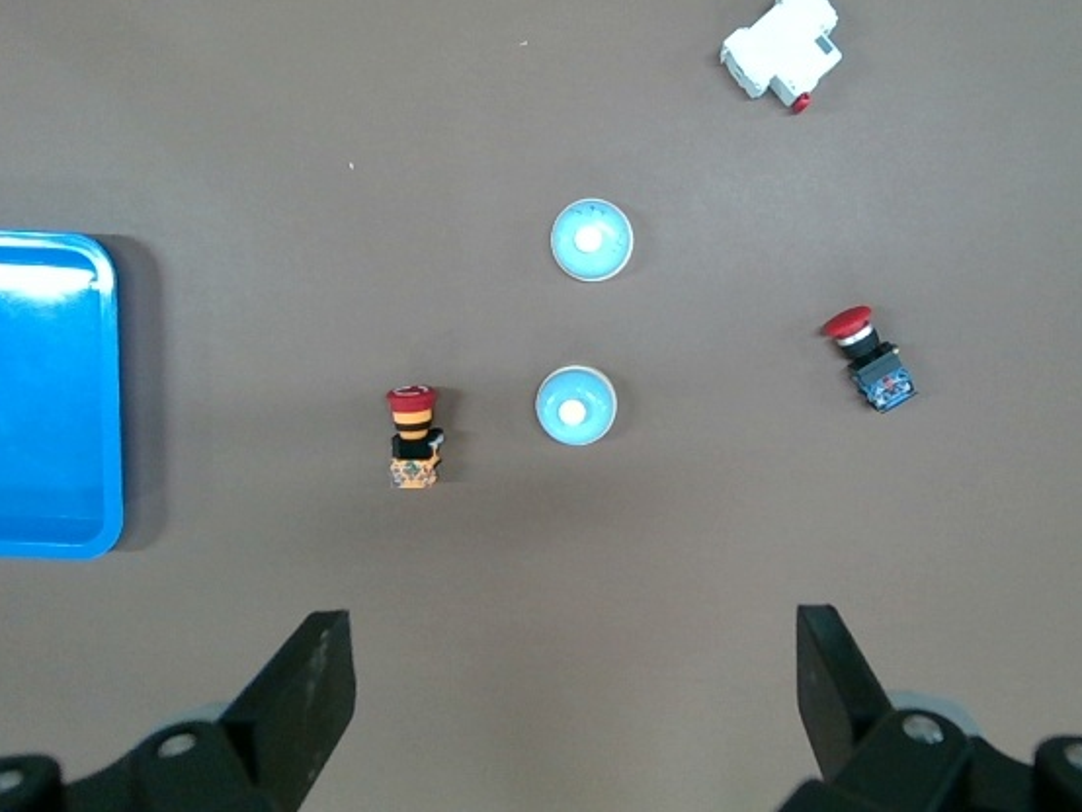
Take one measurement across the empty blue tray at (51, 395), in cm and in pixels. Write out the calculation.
Actual size ~ 26.3 cm
Edges: (59, 233), (59, 557)
Size in pixels = 557 - 233 = 324 px
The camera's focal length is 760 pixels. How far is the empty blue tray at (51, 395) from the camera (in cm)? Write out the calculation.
Distance from the camera = focal length * actual size / size in pixels = 760 * 26.3 / 324 = 61.7 cm
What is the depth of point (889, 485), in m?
0.608
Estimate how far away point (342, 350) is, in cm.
61.5
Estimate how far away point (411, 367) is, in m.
0.614
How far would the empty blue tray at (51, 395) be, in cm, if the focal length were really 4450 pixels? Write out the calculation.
Distance from the camera = focal length * actual size / size in pixels = 4450 * 26.3 / 324 = 361.2 cm
